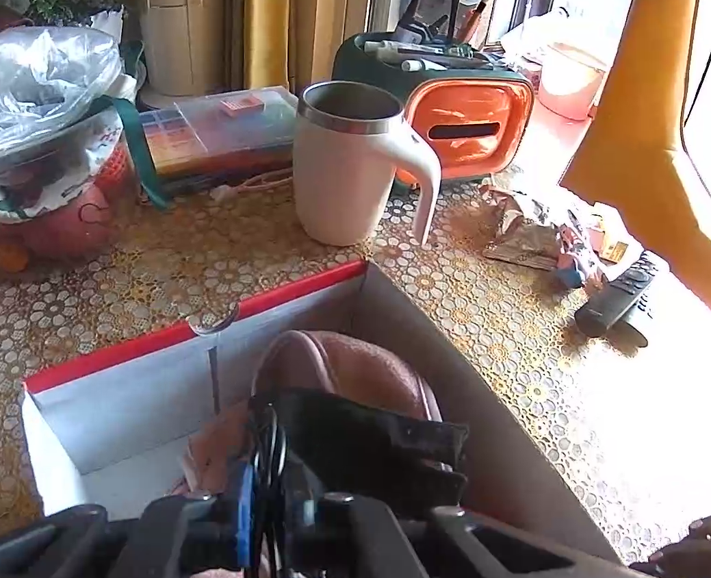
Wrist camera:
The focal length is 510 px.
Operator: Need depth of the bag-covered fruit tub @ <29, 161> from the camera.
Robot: roughly 30.6cm
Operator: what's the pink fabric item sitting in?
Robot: It's inside the open cardboard box.
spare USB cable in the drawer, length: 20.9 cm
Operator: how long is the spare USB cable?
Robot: 20.9 cm
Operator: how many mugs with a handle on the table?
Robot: just one
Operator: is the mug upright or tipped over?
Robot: upright
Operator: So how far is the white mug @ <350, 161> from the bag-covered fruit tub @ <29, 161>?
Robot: roughly 24.1cm
